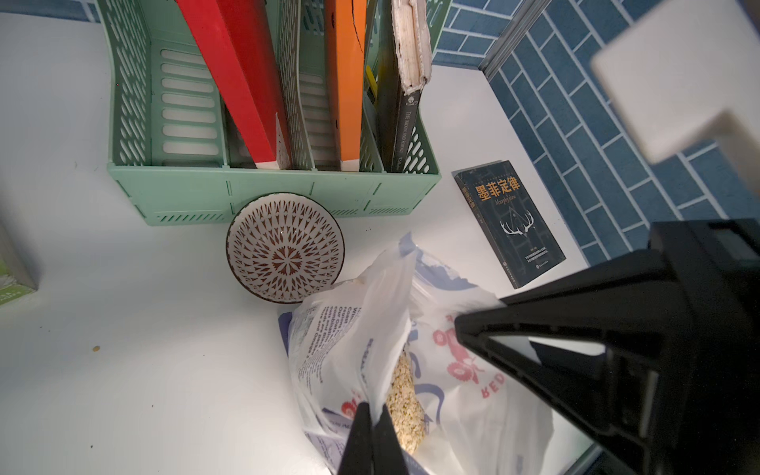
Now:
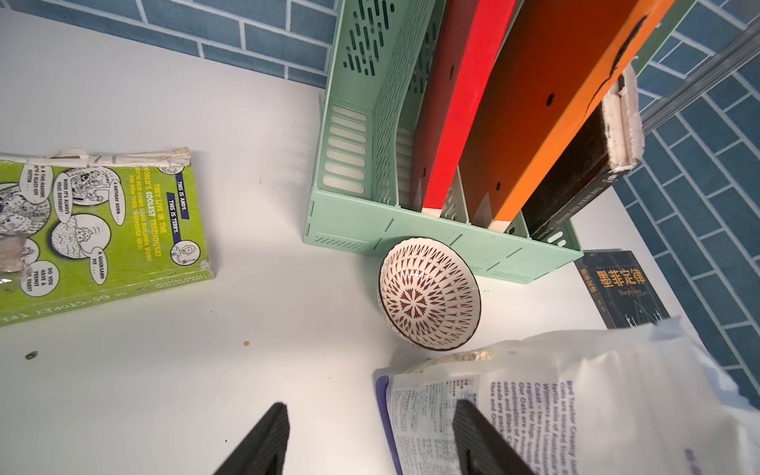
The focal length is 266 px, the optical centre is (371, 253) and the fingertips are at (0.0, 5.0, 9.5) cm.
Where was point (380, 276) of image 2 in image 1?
[228, 246]
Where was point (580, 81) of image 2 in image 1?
[334, 3]
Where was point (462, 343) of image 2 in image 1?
[326, 287]
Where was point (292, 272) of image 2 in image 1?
[138, 260]
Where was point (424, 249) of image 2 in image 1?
[282, 205]
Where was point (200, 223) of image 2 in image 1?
out of view
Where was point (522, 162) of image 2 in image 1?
[337, 96]
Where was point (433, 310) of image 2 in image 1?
[309, 262]
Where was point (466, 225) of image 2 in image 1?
[313, 172]
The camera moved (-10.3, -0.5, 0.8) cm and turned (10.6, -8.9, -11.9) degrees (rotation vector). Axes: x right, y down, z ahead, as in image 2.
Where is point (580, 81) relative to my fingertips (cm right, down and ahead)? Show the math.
In image 1: (334, 3)
Lens distortion: small
Corrected for the turn = (334, 3) rotated by (-10.6, 8.9, 11.9) degrees = (418, 84)
Shift in x = 418 - 580 = -162 px
Pixels from centre = 418 - 371 = 47 px
Depth = (focal length · move right - pixels from centre · move ahead) / shift = (266 · (-10.3) - 47 · 0.8) / (-162) = (-2739.8 - 37.6) / (-162) = -2777.4 / (-162) = 17.1 cm
Right of the camera ≈ 13.4 cm
Down from the camera ≈ -10.4 cm
Offset = (right, down, depth) - fingertips = (13.4, -10.4, 17.1) - (0.0, 5.0, 9.5) = (13.4, -15.4, 7.6) cm
Would closing now pinch that exact spot? no
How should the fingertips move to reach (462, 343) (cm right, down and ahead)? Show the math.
In image 1: (326, 287)
Lens distortion: small
Corrected for the turn = (326, 287) rotated by (-10.6, 8.9, 11.9) degrees = (355, 331)
Shift in x = 355 - 462 = -107 px
Pixels from centre = 355 - 371 = -16 px
Depth = (focal length · move right - pixels from centre · move ahead) / shift = (266 · (-10.3) - (-16) · 0.8) / (-107) = (-2739.8 - (-12.8)) / (-107) = -2727 / (-107) = 25.5 cm
Right of the camera ≈ 8.7 cm
Down from the camera ≈ 8.0 cm
Offset = (right, down, depth) - fingertips = (8.7, 8.0, 25.5) - (0.0, 5.0, 9.5) = (8.7, 3.0, 16.0) cm
Would closing now pinch that exact spot? no
